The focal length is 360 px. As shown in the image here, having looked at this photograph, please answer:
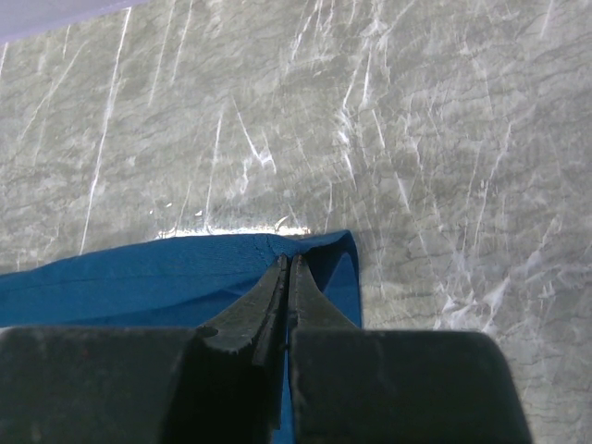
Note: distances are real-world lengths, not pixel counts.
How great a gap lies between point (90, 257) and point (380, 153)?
24.7 cm

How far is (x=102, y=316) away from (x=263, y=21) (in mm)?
265

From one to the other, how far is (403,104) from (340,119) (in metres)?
0.041

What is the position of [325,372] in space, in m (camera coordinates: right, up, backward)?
(0.002, -0.013, -0.032)

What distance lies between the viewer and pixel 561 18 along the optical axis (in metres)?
0.205

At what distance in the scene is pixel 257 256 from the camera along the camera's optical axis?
0.795ft

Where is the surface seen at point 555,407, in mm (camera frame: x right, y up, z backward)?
(140, -104, -200)

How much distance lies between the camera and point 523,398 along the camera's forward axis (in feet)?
0.674

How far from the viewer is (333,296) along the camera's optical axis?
0.232 m

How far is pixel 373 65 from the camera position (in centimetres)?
23.8

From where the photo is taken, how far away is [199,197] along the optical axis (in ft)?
0.906

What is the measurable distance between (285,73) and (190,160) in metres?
0.097

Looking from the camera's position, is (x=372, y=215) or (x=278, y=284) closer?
(x=278, y=284)

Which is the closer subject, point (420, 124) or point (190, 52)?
point (420, 124)

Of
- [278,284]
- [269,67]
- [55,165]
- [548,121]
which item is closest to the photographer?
[278,284]

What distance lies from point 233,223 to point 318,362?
0.240 meters

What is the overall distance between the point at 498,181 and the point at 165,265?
0.758 feet

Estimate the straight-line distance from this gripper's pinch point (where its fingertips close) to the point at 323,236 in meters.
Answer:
0.093

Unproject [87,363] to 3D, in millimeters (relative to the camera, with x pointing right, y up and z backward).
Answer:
(-19, -13, -32)

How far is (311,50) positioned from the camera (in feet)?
0.826

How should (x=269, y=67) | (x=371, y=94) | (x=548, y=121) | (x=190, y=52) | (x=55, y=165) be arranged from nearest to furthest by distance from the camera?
(x=548, y=121) → (x=371, y=94) → (x=269, y=67) → (x=190, y=52) → (x=55, y=165)

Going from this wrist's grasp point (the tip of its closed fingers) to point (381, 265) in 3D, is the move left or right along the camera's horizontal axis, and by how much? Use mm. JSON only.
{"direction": "right", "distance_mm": 55}

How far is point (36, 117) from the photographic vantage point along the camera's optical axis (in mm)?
335

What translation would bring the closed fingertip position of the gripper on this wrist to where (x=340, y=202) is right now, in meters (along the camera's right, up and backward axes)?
(0.030, 0.030, -0.093)

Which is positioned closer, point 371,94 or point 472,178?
point 472,178

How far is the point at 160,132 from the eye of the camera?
0.950 feet

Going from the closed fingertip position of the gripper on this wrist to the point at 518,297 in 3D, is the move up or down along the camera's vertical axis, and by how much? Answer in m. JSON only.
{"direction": "down", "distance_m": 0.026}
